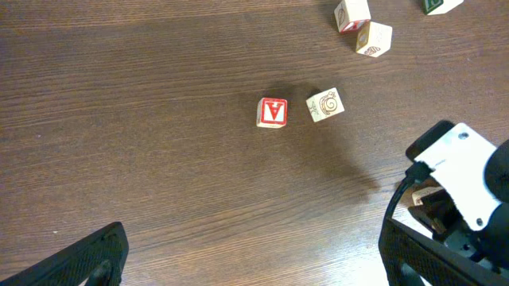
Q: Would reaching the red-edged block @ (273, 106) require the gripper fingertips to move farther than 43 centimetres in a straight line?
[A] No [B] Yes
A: [A]
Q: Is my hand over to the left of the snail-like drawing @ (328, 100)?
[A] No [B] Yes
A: [B]
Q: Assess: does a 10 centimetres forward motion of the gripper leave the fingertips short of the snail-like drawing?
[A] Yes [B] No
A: [A]
